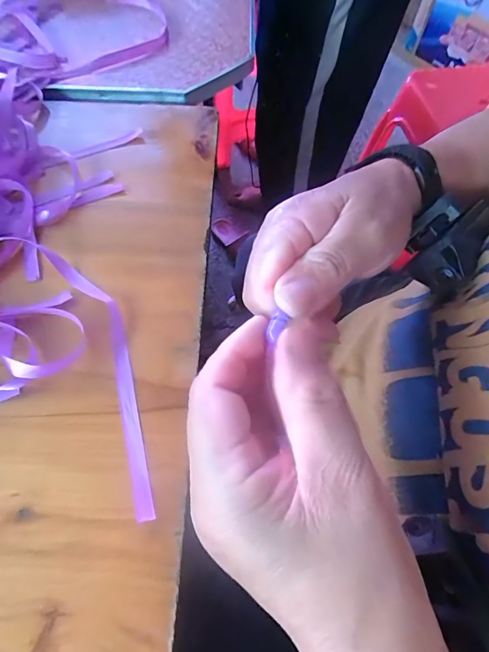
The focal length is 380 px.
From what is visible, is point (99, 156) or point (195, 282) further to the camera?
point (99, 156)

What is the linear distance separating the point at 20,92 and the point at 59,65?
2.13 inches

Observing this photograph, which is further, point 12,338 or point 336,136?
point 336,136

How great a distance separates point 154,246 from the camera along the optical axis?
0.296m

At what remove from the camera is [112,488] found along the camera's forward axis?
0.712 feet

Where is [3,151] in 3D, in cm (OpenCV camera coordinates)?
(-20.6, -14.9, 32.7)

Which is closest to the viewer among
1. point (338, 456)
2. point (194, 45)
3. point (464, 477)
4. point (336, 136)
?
point (338, 456)

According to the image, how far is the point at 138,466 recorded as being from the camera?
219 mm

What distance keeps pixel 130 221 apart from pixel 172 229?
0.115 ft

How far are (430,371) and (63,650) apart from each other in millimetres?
242

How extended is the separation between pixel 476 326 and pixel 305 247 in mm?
108

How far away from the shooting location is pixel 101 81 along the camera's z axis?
391 mm

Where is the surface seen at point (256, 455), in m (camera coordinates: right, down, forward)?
(0.004, 0.042, 0.123)

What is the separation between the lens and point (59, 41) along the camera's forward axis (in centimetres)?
41.6

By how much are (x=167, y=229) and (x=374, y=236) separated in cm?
18.4

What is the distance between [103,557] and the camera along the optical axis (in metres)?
0.201

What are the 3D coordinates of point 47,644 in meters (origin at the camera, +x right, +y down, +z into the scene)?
(-0.097, 0.157, 0.185)

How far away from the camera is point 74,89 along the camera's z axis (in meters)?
0.387

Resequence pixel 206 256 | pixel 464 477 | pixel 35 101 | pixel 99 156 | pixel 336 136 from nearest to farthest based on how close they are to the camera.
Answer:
pixel 464 477 → pixel 206 256 → pixel 99 156 → pixel 35 101 → pixel 336 136

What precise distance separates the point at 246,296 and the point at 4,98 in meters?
0.348

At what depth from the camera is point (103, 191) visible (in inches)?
12.58

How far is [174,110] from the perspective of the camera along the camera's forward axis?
378 millimetres

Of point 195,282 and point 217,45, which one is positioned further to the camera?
point 217,45
